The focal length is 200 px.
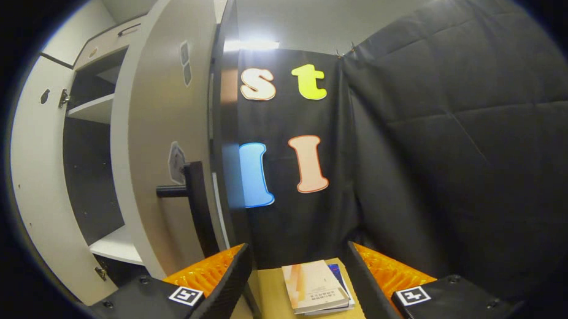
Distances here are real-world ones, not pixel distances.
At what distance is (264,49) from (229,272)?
1.17 m

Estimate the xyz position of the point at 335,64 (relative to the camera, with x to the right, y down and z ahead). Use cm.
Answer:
(30.6, -67.4, 105.1)

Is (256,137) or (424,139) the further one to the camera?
(256,137)

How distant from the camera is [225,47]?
0.33m

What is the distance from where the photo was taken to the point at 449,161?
486 millimetres

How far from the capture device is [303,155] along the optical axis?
0.92 meters

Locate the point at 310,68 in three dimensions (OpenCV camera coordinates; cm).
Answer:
(14.1, -60.2, 101.0)

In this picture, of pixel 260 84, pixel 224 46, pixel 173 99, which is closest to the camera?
pixel 173 99

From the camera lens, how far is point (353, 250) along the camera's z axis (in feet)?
0.40

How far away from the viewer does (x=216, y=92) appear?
12.31 inches

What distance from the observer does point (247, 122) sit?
2.774 feet

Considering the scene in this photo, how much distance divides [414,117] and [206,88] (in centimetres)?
71.5

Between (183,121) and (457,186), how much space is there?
75.8 cm

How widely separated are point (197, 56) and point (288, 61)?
0.90m

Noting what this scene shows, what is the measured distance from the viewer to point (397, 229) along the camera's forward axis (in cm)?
72.1

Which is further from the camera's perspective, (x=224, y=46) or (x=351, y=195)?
(x=351, y=195)

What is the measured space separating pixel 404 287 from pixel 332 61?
1.27 metres

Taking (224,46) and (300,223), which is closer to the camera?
(224,46)

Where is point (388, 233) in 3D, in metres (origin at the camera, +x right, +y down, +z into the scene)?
(0.488, 0.399, 0.763)

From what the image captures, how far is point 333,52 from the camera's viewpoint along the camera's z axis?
111.1 cm

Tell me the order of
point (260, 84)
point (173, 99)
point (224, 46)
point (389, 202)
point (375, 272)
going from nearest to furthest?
point (375, 272)
point (173, 99)
point (224, 46)
point (389, 202)
point (260, 84)

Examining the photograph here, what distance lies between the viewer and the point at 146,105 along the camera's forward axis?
0.11m

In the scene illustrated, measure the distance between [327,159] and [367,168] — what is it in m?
0.21
